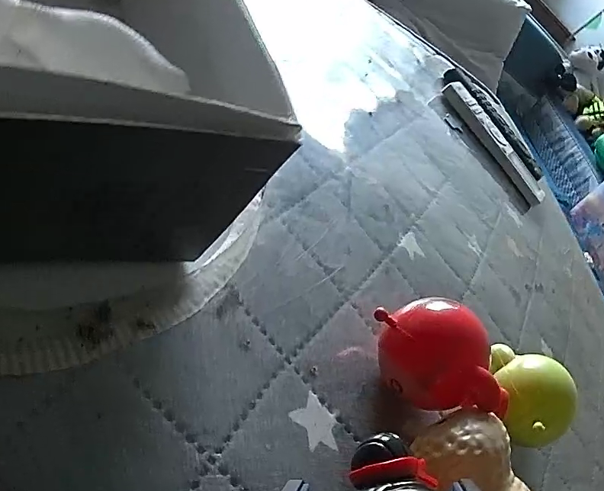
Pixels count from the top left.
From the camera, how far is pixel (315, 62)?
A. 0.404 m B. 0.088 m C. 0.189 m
A
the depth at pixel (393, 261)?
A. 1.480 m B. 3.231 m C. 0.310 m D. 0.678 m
C
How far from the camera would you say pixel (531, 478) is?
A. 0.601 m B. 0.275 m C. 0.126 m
B
